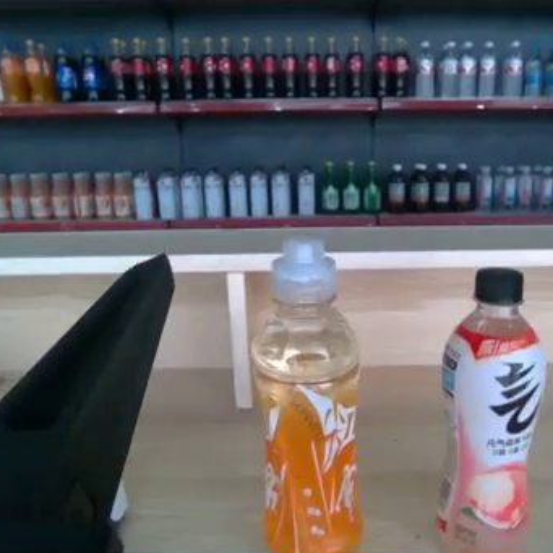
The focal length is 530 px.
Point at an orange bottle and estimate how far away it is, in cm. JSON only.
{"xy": [12, 67], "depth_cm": 175.8}
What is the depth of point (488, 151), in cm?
208.9
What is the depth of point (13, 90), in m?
1.783
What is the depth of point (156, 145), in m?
2.039
